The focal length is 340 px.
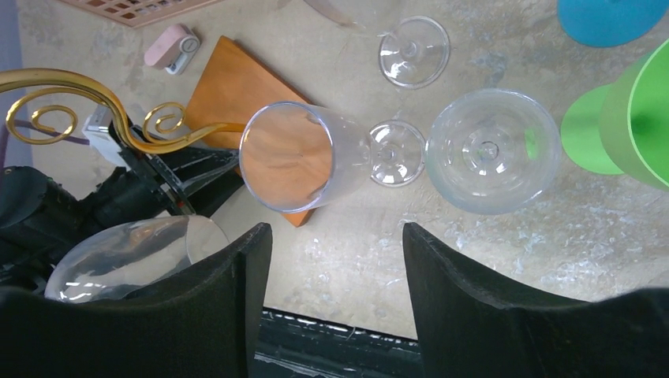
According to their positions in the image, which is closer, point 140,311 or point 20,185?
point 140,311

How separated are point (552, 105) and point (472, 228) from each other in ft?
0.425

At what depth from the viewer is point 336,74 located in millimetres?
369

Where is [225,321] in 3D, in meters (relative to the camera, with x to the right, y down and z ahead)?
(-0.029, 0.032, 0.087)

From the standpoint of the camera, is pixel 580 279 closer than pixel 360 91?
Yes

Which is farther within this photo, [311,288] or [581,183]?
[311,288]

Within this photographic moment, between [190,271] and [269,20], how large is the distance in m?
0.376

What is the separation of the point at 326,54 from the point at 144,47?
28.4 cm

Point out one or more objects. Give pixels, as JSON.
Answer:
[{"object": "wine glass", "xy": [287, 153]}, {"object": "table", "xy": [488, 260]}]

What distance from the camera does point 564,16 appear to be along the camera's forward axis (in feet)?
0.929

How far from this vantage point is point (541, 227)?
12.17 inches

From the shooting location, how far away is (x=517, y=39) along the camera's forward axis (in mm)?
300

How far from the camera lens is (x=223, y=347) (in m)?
0.086

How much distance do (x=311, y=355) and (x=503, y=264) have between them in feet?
0.818

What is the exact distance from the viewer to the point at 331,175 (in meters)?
0.155

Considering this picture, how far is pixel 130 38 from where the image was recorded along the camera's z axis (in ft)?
1.585

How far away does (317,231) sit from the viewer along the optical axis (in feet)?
1.313

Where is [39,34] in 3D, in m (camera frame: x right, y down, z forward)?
(-0.501, -0.268, 0.565)
